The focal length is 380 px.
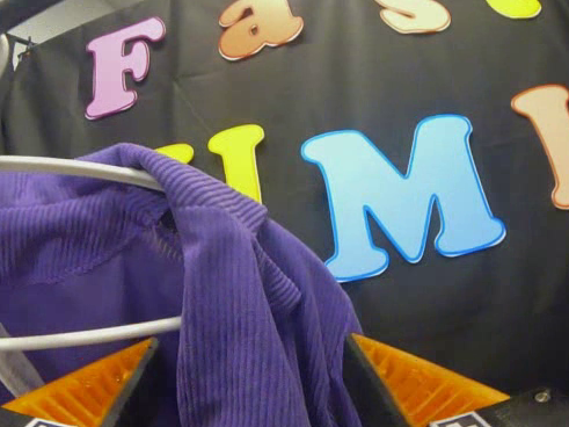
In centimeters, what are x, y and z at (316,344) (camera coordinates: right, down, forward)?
(1.7, 7.2, 17.1)

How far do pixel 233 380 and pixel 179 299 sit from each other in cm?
5.0

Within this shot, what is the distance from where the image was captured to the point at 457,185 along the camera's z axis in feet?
2.054

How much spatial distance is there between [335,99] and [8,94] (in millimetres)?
1056

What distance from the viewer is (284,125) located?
74.5 cm

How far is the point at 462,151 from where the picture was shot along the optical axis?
0.636 meters

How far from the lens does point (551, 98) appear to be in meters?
0.608

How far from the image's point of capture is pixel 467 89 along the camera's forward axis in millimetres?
661

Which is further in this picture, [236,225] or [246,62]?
[246,62]

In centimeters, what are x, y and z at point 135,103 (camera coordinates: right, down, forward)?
(-38.4, -31.5, 86.3)

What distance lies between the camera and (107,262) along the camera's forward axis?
0.552ft

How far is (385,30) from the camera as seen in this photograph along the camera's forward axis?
73.5 centimetres

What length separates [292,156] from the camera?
72.6cm

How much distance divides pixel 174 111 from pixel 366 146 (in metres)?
0.467

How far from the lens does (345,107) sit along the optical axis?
717mm

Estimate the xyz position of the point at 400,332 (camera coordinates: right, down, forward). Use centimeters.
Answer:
(20.1, 23.5, 59.4)

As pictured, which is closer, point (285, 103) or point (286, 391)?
point (286, 391)

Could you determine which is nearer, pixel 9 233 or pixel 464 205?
pixel 9 233

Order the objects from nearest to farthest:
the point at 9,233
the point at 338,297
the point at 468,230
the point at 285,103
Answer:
1. the point at 9,233
2. the point at 338,297
3. the point at 468,230
4. the point at 285,103

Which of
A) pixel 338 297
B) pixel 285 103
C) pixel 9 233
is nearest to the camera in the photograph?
pixel 9 233

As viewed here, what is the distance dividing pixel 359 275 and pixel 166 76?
716mm

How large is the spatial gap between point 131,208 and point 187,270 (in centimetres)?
4.7

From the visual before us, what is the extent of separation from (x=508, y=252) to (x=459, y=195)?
15.2 centimetres
